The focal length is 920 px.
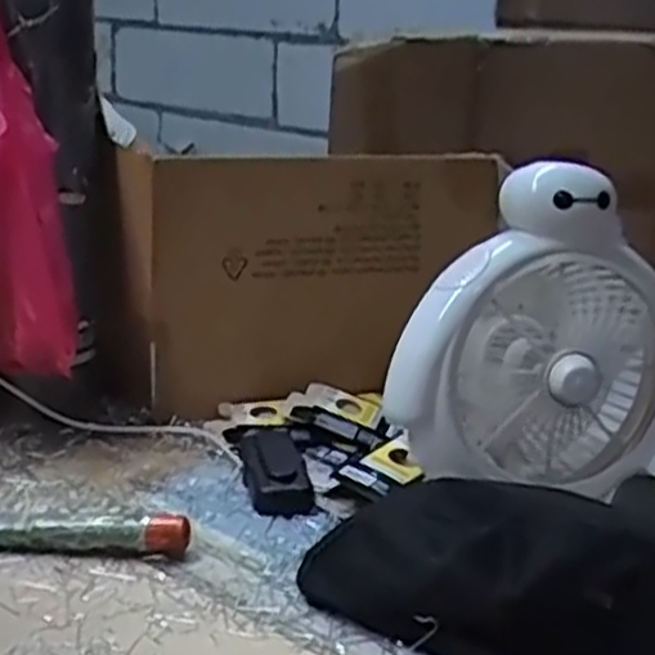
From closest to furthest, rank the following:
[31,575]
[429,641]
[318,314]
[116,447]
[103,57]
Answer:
1. [429,641]
2. [31,575]
3. [116,447]
4. [318,314]
5. [103,57]

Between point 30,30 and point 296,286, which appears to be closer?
point 30,30

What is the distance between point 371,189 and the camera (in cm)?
88.7

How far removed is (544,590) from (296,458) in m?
0.287

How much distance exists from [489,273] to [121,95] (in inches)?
86.37

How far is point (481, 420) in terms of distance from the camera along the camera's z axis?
0.785 meters

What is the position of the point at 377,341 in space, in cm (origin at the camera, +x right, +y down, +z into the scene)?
(5.2, 1.5, 95.9)

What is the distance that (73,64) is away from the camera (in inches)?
31.34

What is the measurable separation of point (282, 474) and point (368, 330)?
0.224 meters

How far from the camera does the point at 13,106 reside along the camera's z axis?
72.6cm

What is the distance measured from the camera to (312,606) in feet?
2.029

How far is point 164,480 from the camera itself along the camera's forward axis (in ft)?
2.543

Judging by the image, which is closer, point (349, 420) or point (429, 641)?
point (429, 641)

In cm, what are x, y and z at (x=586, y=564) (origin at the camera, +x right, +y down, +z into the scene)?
(15.4, 14.1, 56.0)

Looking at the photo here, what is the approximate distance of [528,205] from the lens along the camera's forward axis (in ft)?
2.318

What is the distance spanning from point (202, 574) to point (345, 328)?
34.3 cm

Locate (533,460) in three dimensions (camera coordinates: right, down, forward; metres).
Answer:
(0.179, 0.115, 0.815)

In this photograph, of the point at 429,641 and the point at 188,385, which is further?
the point at 188,385

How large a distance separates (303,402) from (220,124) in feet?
5.188

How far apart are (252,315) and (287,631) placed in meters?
0.361

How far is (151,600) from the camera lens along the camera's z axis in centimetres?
62.1

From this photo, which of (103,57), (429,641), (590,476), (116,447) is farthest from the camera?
(103,57)

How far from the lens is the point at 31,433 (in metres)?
0.844
